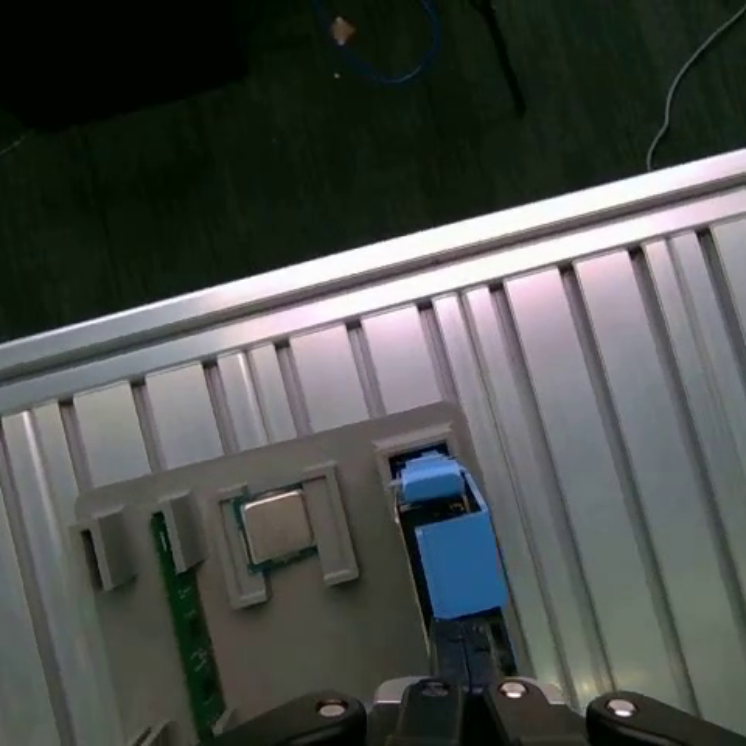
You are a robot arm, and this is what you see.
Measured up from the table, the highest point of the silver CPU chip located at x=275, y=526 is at 0.8 in.
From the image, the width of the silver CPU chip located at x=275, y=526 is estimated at 1.2 in.
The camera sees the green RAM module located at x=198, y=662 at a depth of 11.6 in.
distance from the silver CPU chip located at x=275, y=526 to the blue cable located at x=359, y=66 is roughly 43.9 in
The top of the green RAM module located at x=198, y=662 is 1.1 in above the table.
